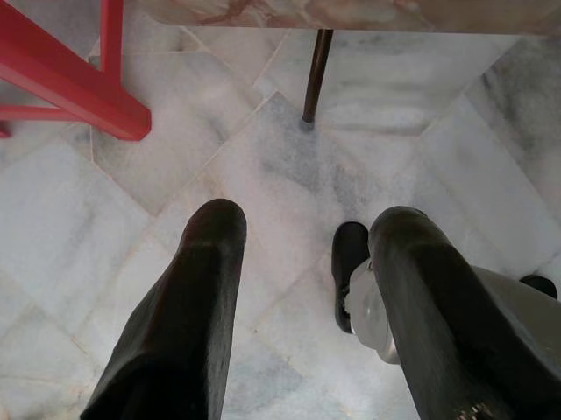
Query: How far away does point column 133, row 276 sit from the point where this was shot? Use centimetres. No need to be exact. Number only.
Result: 66
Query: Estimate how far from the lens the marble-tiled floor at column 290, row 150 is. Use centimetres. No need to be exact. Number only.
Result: 65
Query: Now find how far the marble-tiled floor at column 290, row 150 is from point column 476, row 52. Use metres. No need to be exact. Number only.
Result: 0.38
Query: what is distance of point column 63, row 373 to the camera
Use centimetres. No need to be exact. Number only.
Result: 66
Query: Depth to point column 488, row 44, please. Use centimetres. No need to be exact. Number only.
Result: 63
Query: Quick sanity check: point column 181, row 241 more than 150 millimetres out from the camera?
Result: no
